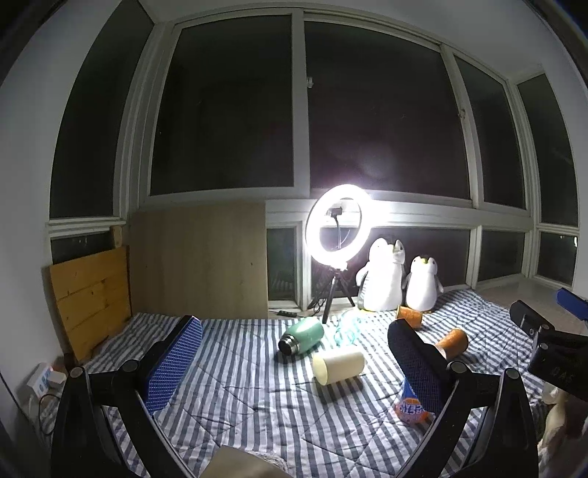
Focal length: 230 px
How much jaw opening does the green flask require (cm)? About 8 cm.
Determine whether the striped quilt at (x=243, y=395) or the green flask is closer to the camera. The striped quilt.
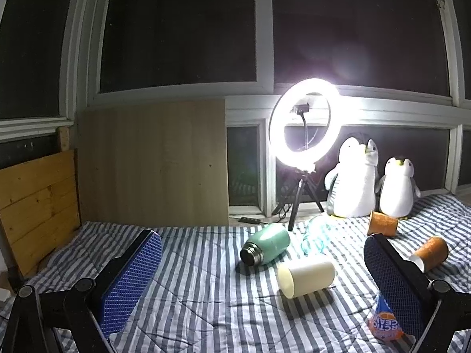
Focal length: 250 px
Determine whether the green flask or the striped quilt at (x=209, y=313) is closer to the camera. The striped quilt.
